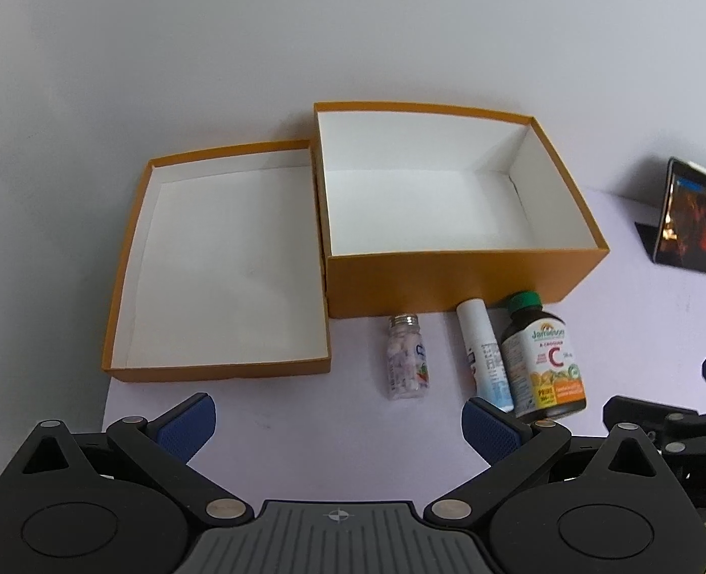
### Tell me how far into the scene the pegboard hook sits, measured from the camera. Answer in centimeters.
no pegboard hook in view

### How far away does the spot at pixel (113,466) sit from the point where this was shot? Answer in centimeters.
7.5

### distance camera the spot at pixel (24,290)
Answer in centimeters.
53.5

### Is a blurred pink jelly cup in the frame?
no

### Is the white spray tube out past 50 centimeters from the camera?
no

